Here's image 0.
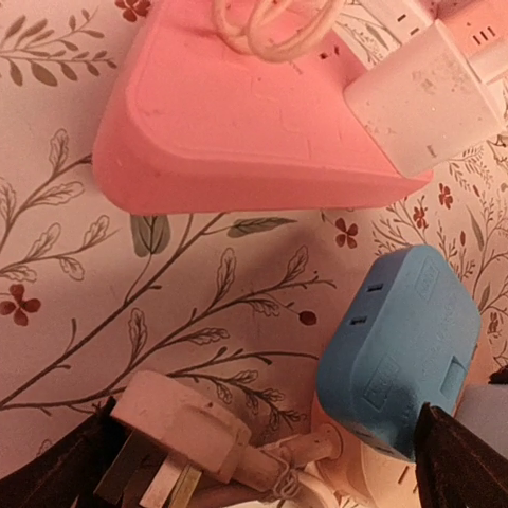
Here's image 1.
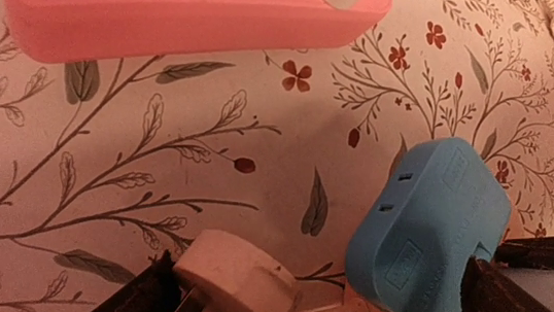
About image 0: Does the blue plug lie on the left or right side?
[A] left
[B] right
B
